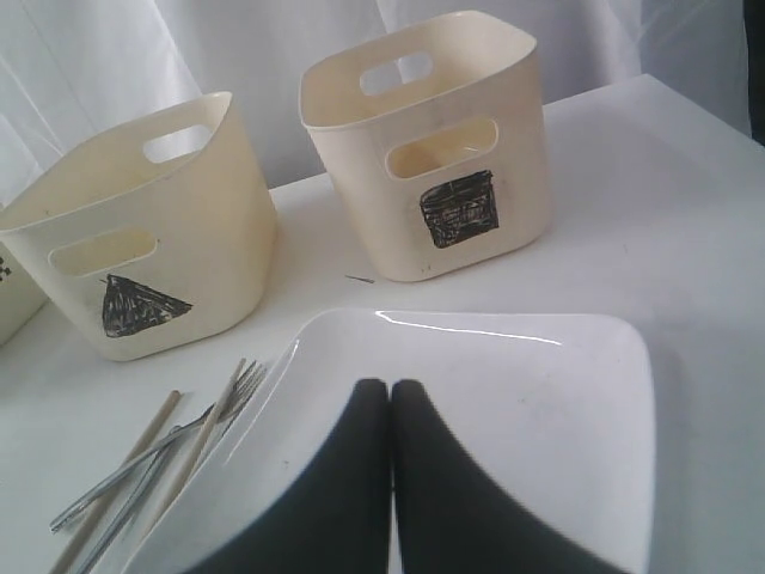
Horizontal and vertical move so the jaws point at the chopstick at <99, 508>? [inches] Number only. Count left and up as positive.

[6.2, -6.8]

Which way to the white plate at <545, 395> from the tool tip, left or right?

right

What forward distance along the approach axis separates the fingertips from the white plate at <545, 395>? [inches] Number only.

6.0

Where is the square-marked bin at <436, 212> left-right relative to the gripper fingers, and how far? [inches] Number only. Count left as positive.

-1.5

Camera distance of the square-marked bin at <436, 212>? [inches] Number only.

14.9

